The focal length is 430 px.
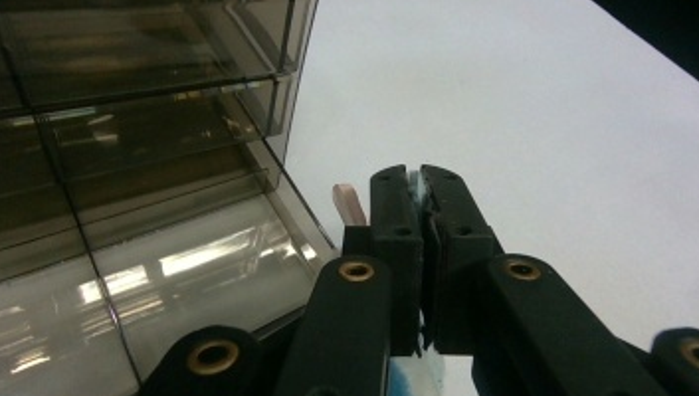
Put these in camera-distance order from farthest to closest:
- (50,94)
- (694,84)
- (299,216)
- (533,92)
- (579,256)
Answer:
(694,84) > (533,92) > (579,256) > (299,216) > (50,94)

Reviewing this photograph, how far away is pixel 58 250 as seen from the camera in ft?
0.539

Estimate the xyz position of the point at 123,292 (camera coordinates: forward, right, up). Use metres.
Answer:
(0.163, -0.083, -0.035)

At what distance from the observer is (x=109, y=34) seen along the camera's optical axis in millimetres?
112

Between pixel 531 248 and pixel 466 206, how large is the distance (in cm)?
16.0

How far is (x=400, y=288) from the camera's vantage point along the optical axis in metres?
0.080

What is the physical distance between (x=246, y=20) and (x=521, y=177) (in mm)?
195

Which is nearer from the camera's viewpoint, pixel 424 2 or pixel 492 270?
pixel 492 270

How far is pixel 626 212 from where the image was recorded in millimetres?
268

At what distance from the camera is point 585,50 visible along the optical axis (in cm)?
40.3

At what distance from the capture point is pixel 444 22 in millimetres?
358

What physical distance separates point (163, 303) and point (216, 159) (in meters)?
0.064

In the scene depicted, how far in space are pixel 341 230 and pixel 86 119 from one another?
0.112 m

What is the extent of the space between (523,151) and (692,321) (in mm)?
133

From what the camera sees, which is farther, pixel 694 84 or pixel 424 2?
pixel 694 84

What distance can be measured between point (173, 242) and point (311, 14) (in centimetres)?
10.6

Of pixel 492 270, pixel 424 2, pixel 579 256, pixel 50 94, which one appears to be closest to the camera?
pixel 492 270

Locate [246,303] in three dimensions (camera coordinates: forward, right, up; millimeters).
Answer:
(171, -40, -42)

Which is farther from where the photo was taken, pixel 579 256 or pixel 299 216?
pixel 579 256

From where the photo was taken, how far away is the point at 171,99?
0.451ft

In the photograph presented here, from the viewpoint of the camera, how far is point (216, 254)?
0.181 meters

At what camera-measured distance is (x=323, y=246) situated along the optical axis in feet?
0.642

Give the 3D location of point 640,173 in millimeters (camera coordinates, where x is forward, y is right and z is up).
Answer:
(299, 212, 18)
